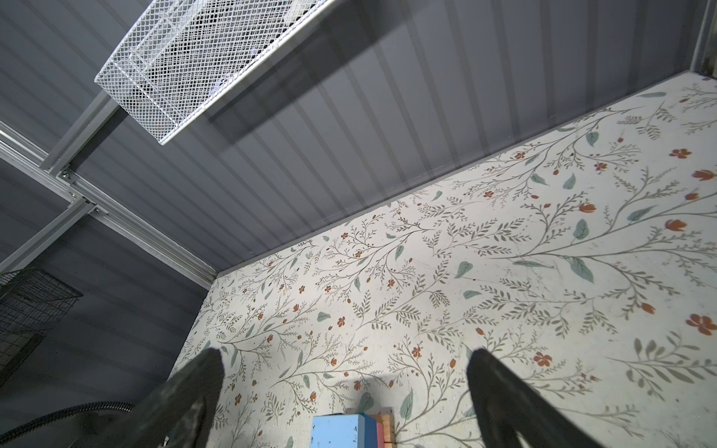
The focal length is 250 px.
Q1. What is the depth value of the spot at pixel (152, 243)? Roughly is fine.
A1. ~29 in

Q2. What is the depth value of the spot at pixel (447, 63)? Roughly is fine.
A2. ~16 in

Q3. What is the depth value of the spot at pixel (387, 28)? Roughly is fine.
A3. ~15 in

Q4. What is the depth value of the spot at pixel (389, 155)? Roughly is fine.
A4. ~21 in

